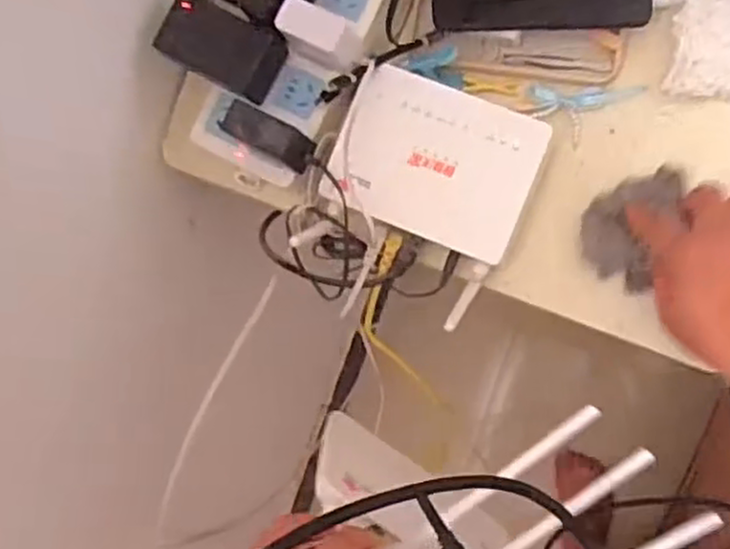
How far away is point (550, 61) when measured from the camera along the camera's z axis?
0.561 metres

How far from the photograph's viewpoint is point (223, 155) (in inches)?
24.37

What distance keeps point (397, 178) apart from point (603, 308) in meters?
0.184

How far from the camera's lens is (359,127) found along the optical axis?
56.1cm

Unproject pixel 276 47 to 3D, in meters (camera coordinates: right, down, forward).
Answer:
(-0.061, -0.164, 0.565)

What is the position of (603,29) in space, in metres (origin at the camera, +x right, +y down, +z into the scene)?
(0.180, -0.184, 0.548)

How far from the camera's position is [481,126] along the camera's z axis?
54.0 cm

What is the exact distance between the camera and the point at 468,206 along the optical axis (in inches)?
21.29

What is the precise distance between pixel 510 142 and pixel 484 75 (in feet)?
0.229

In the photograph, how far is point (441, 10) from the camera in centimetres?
56.6

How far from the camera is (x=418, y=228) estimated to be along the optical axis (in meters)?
0.548

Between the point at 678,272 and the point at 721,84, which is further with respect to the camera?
the point at 721,84

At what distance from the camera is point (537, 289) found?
0.560 m

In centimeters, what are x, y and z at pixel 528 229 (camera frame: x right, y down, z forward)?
(12.8, -3.5, 56.4)

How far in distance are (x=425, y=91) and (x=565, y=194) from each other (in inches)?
5.14

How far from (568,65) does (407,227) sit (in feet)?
0.573

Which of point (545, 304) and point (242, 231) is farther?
point (242, 231)

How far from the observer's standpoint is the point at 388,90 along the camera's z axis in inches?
21.91

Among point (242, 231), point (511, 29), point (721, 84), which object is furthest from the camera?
point (242, 231)

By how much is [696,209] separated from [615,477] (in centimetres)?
18.7

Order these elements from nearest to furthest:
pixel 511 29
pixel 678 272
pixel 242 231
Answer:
pixel 678 272 → pixel 511 29 → pixel 242 231

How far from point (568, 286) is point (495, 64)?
0.179 m
